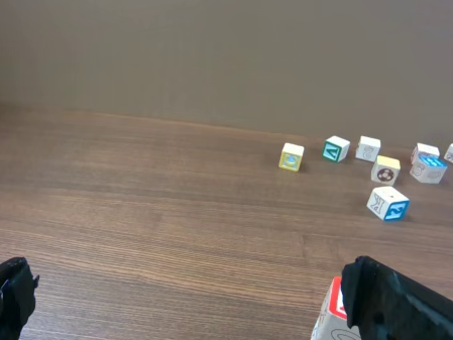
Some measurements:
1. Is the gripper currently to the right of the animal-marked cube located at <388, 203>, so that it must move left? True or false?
false
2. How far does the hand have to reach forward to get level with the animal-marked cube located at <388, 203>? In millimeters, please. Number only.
263
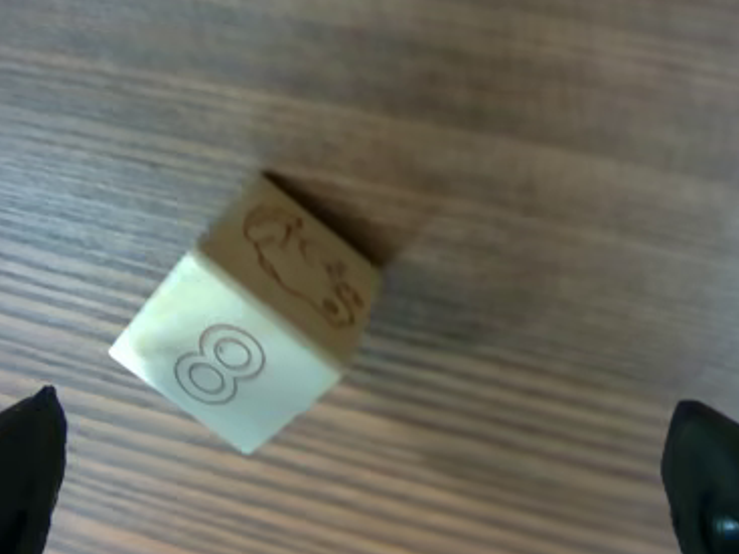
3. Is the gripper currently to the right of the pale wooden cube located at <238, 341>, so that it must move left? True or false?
true
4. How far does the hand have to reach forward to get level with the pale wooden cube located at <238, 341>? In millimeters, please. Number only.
12
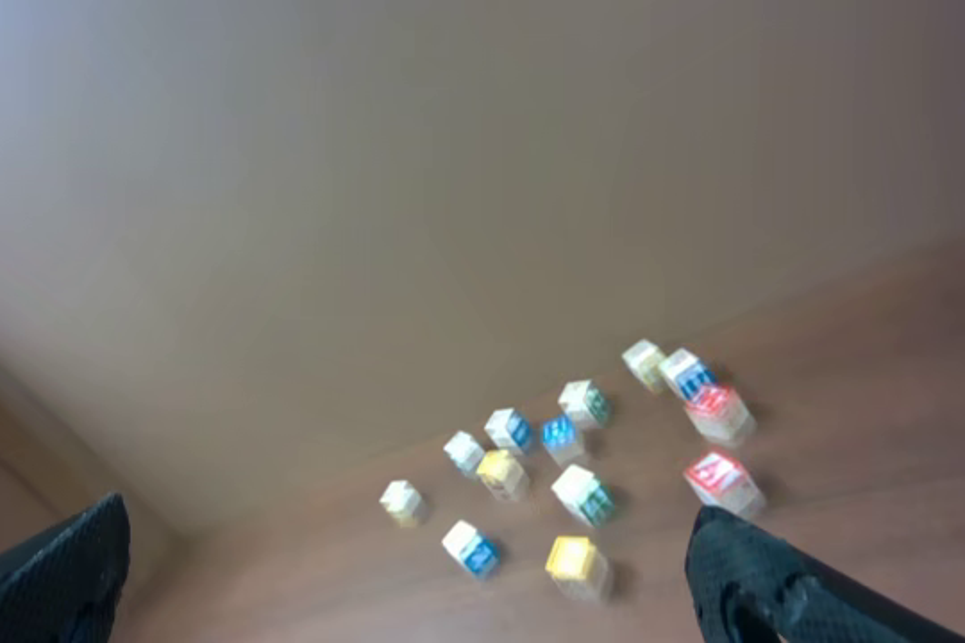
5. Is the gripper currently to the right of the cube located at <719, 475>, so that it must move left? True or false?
false
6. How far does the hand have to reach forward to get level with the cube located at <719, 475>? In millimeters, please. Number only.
251
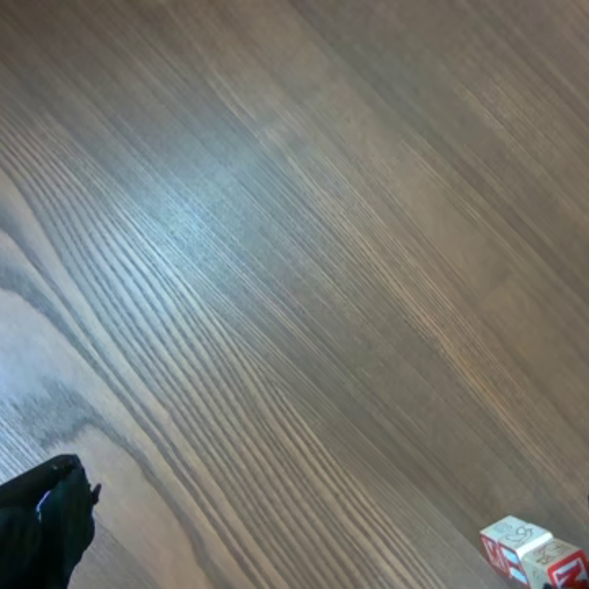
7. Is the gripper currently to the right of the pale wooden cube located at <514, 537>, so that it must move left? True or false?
false
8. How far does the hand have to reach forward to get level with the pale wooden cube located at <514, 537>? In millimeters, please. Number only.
198
